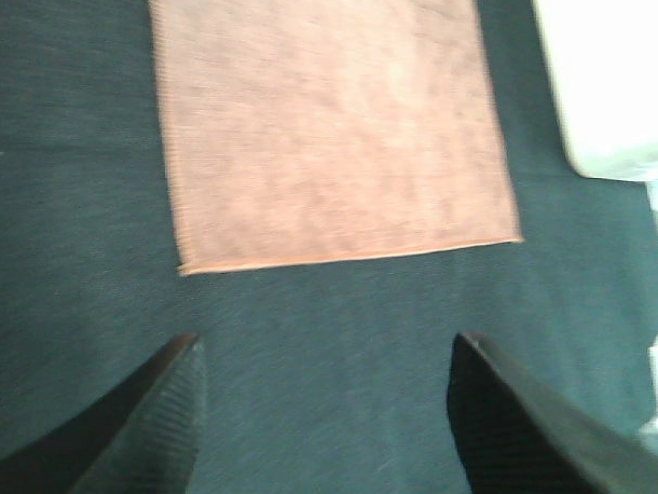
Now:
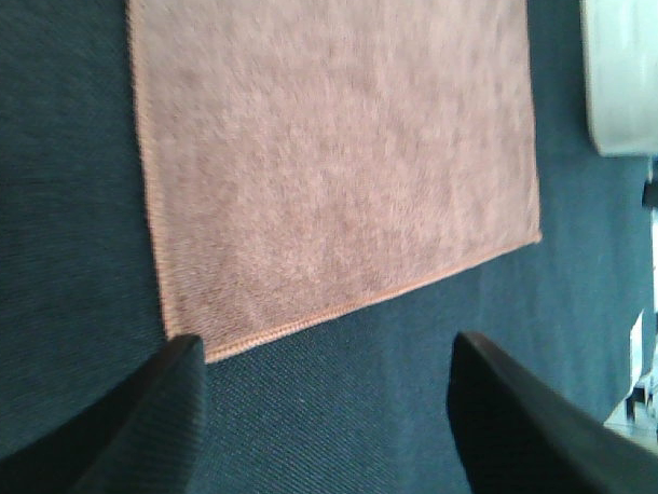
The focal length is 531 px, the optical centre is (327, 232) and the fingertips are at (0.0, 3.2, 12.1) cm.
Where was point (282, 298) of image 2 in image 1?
[266, 240]
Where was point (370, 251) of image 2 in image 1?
[341, 221]
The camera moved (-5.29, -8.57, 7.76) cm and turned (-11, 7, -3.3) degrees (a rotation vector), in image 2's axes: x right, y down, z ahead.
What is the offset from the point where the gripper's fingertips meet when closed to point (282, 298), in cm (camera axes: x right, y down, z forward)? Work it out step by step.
In image 1: (266, 240)
Lens distortion: small
Corrected for the turn = (266, 240) rotated by (11, -7, 3.3) degrees = (200, 130)
Disparity in y = 130 - 298 = -168 px
Pixels from centre = 130 - 232 = -102 px
Depth = (focal length * move down - pixels from centre * move ahead) / disparity = (531 * (-8.57) - (-102) * 7.76) / (-168) = (-4550.67 - (-791.52)) / (-168) = -3759.15 / (-168) = 22.4 cm
Right of the camera = (x - centre x) * depth / focal length = (282 - 327) * 22.4 / 531 = -1.9 cm
Down from the camera = (y - centre y) * depth / focal length = (298 - 232) * 22.4 / 531 = 2.8 cm
From the fingertips = (right, down, depth) - fingertips = (-1.9, 2.8, 22.4) - (0.0, 3.2, 12.1) = (-1.9, -0.4, 10.3) cm
Between the fingers? no
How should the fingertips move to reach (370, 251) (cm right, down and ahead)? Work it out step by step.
In image 1: (341, 221)
Lens distortion: small
Corrected for the turn = (341, 221) rotated by (11, -7, 3.3) degrees = (279, 116)
Disparity in y = 116 - 251 = -135 px
Pixels from centre = 116 - 232 = -116 px
Depth = (focal length * move down - pixels from centre * move ahead) / disparity = (531 * (-8.57) - (-116) * 7.76) / (-135) = (-4550.67 - (-900.16)) / (-135) = -3650.51 / (-135) = 27.0 cm
Right of the camera = (x - centre x) * depth / focal length = (370 - 327) * 27.0 / 531 = 2.2 cm
Down from the camera = (y - centre y) * depth / focal length = (251 - 232) * 27.0 / 531 = 1.0 cm
From the fingertips = (right, down, depth) - fingertips = (2.2, 1.0, 27.0) - (0.0, 3.2, 12.1) = (2.2, -2.2, 14.9) cm
Between the fingers? no
